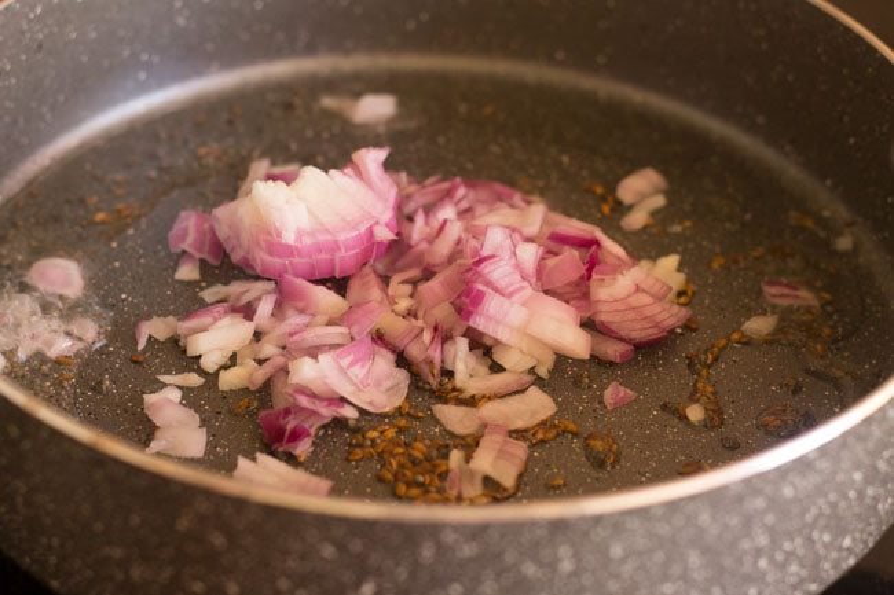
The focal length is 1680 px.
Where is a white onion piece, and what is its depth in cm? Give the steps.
Position in the image: (279, 476)
Endpoints: (237, 465), (330, 488)
Size in the image = √((330 - 237)² + (488 - 465)²) = 96 px
True size ≈ 2.1 cm
Depth = focal length × true size / size in the image = 1680 × 2.1 / 96 = 36.8 cm
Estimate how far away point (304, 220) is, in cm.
41.0
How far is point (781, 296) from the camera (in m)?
0.42
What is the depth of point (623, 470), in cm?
37.7
